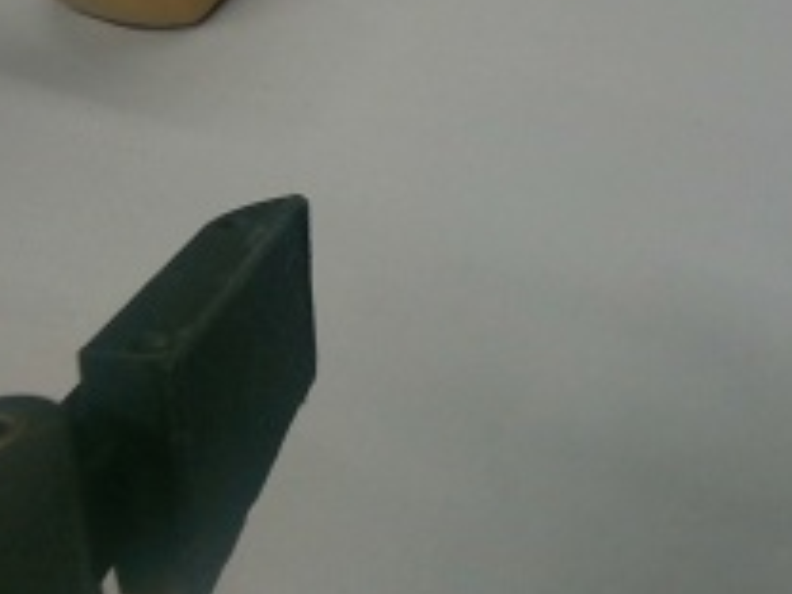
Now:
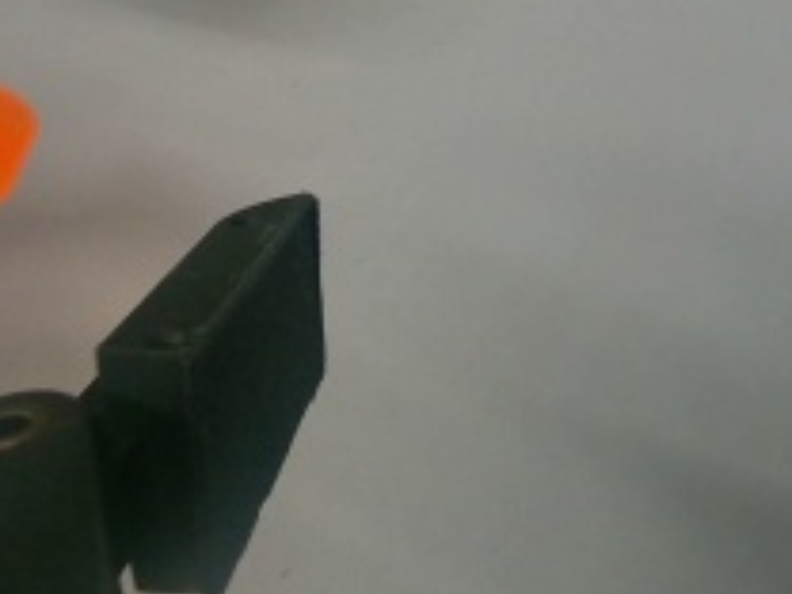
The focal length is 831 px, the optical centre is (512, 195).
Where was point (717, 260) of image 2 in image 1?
[533, 330]
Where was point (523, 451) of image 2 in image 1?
[346, 505]
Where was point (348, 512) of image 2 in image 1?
hidden
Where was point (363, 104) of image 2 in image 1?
[215, 175]
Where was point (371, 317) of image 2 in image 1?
hidden
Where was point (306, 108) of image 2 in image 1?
[158, 175]
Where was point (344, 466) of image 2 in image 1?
hidden
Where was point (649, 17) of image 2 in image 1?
[487, 109]
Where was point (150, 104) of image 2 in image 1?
out of view
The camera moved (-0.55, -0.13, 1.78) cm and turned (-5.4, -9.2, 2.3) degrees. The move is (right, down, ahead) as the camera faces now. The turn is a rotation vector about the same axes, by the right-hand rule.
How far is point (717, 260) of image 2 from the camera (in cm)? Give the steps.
Same point in image 1: (533, 330)
Lens distortion: small
With the camera's turn undone = (533, 330) rotated by (5.4, 9.2, -2.3) degrees = (671, 248)
Shift in x = 671 − 717 = -46 px
Pixels from centre = 671 − 512 = 159 px
Depth = (focal length × move right − pixels from centre × move ahead) ÷ shift = (831 × (-0.55) − 159 × 1.78) ÷ (-46) = (-457.05 − 283.02) ÷ (-46) = -740.07 ÷ (-46) = 16.1 cm
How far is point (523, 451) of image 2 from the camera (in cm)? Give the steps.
Same point in image 1: (346, 505)
Lens distortion: small
With the camera's turn undone = (346, 505) rotated by (5.4, 9.2, -2.3) degrees = (495, 417)
Shift in y = 417 − 451 = -34 px
Pixels from centre = 417 − 195 = 222 px
Depth = (focal length × move down − pixels from centre × move ahead) ÷ shift = (831 × (-0.13) − 222 × 1.78) ÷ (-34) = (-108.03 − 395.16) ÷ (-34) = -503.19 ÷ (-34) = 14.8 cm
